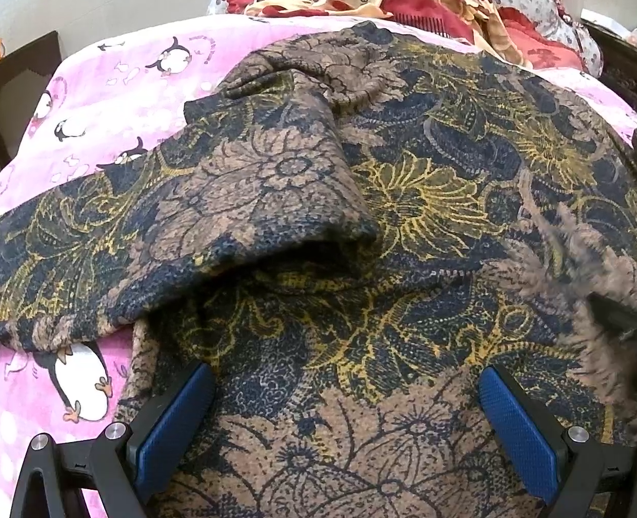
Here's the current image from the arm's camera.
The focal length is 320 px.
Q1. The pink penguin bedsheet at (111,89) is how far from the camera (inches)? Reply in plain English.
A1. Looking through the camera, the pink penguin bedsheet at (111,89) is about 9.1 in away.

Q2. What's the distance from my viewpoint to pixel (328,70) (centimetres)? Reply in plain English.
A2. The estimated depth of pixel (328,70) from the camera is 21.4 cm.

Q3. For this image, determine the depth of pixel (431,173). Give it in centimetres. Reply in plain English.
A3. Pixel (431,173) appears at a camera distance of 16.8 cm.

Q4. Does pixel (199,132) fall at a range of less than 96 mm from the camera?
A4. Nope

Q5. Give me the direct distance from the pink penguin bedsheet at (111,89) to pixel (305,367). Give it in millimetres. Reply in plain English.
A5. Measured in 3D, the distance from the pink penguin bedsheet at (111,89) to pixel (305,367) is 317 mm.

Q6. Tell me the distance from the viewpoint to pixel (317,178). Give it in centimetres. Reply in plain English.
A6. Along the camera's viewing axis, pixel (317,178) is 11.5 cm out.

